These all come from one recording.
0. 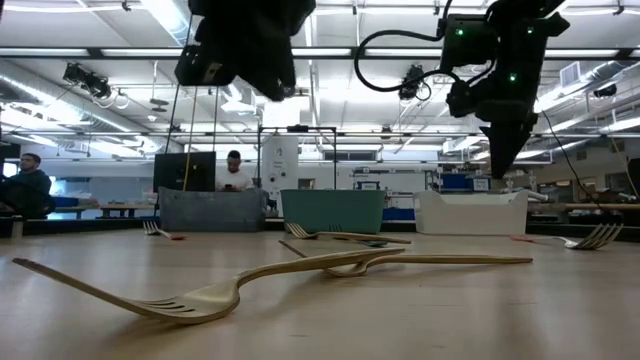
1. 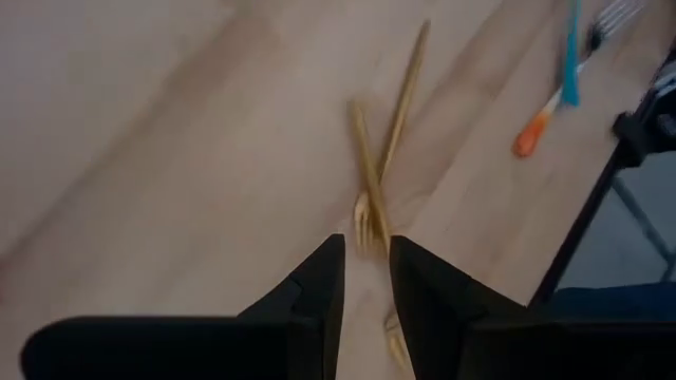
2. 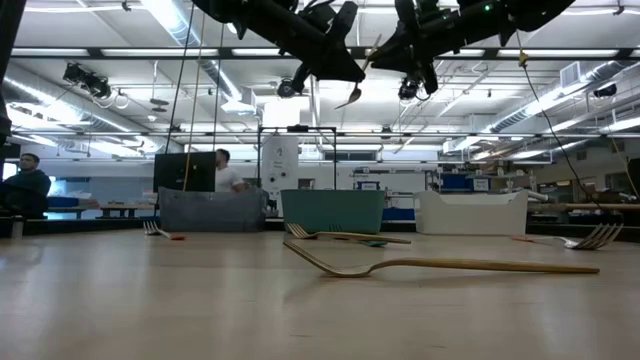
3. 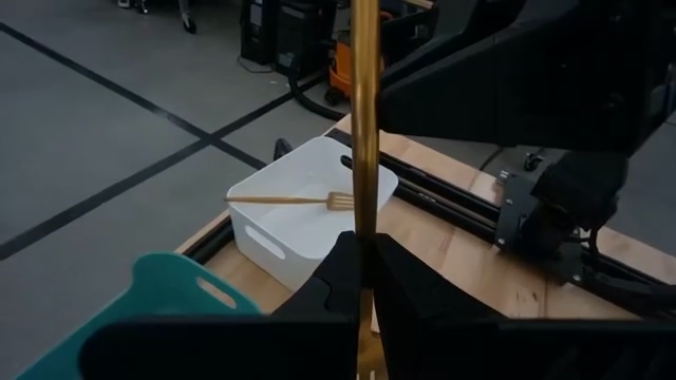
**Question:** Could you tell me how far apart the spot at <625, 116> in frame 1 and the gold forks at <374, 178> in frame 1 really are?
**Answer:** That's roughly 11.8 in.

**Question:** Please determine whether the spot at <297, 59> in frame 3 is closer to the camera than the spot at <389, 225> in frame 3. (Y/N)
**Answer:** N

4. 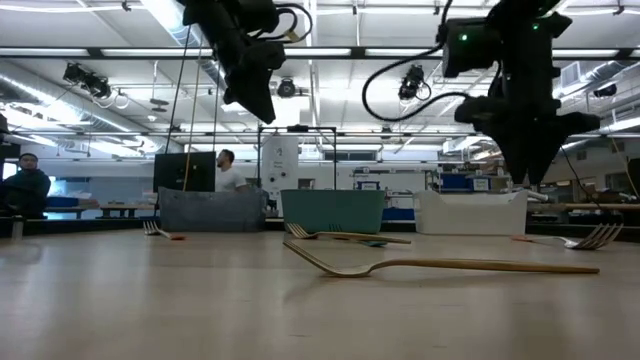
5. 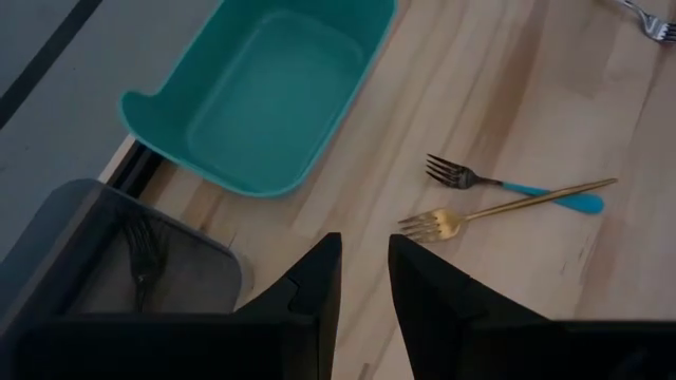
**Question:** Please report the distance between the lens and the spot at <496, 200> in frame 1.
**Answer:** 11.6 in.

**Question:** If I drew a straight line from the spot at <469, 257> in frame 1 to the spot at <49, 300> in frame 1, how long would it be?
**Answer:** 11.2 in

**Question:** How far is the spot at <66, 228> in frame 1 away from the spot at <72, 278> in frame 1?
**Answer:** ~1.1 in

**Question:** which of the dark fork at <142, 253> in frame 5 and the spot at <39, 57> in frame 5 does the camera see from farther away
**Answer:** the spot at <39, 57> in frame 5

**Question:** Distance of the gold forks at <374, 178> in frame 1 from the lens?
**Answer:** Roughly 9.6 in from the viewpoint.

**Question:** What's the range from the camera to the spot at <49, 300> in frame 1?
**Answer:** About 7.0 in from the camera.

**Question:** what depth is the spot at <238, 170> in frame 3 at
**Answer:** 71.6 in, roughly.

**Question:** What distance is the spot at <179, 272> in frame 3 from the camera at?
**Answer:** That's 12.4 in.

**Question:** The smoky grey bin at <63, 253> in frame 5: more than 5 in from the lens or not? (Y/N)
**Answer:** Y

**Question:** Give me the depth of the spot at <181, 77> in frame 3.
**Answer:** Somewhere near 97.5 in.

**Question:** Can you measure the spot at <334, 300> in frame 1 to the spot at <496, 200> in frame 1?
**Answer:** Looks like 10.2 in.

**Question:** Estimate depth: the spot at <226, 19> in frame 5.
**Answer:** Close to 11.7 in.

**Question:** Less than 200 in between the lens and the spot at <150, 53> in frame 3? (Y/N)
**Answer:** Y

